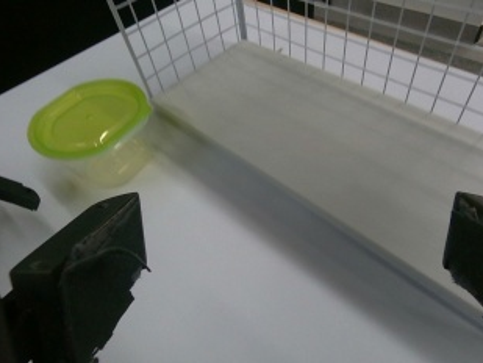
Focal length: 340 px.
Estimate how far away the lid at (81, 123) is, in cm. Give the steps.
Real span ≈ 10.1 cm
Edge pixels: (39, 151), (137, 86)
Span in the image = √((137 - 39)² + (151 - 86)²) = 118 px
Depth = focal length · real span / span in the image = 340 · 10.1 / 118 = 29.1 cm
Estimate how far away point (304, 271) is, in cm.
25.7
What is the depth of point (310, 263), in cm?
26.0
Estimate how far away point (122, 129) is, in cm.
28.6
